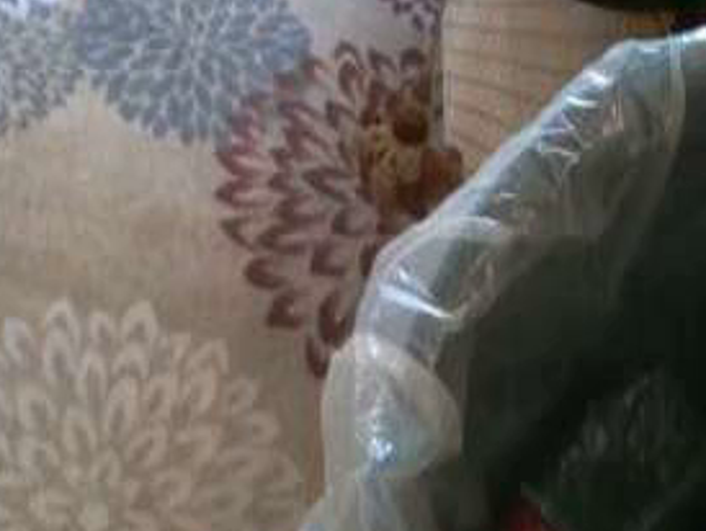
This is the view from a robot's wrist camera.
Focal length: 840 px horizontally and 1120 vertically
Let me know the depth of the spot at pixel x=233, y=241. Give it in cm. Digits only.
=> 106.3
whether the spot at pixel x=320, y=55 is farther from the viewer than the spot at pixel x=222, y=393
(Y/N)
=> Y
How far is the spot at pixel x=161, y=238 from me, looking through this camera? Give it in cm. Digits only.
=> 103.8
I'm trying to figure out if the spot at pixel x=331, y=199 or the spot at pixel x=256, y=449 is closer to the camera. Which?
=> spot at pixel x=256, y=449
